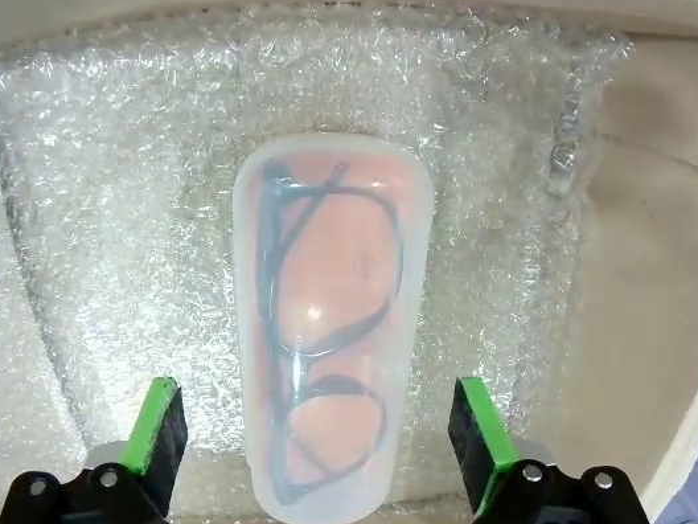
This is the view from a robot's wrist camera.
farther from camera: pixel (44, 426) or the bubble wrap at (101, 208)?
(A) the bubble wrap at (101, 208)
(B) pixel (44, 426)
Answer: B
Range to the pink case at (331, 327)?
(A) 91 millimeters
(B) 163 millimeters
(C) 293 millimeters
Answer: B
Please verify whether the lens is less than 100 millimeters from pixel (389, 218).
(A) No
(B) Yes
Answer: A
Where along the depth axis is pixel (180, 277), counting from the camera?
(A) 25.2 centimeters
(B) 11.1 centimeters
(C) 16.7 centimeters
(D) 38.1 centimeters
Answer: C
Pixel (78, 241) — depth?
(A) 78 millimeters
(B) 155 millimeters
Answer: B
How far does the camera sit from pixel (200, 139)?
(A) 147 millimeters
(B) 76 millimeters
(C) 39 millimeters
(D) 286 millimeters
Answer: A
